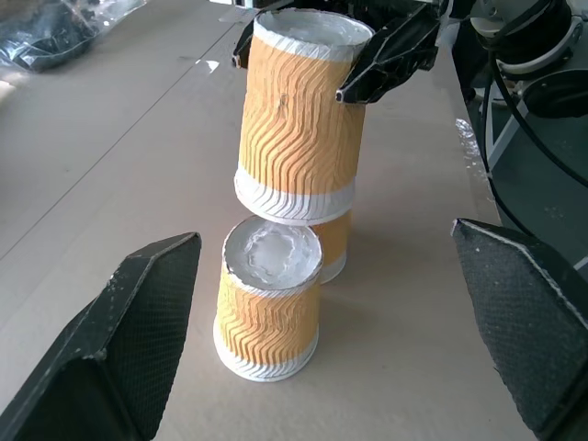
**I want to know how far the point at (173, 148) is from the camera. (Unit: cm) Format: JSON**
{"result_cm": 37.3}

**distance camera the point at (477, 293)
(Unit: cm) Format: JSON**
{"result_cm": 8.8}

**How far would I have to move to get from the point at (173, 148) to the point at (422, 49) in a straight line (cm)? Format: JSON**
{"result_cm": 27.9}

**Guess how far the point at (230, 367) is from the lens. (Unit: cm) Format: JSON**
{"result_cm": 22.4}

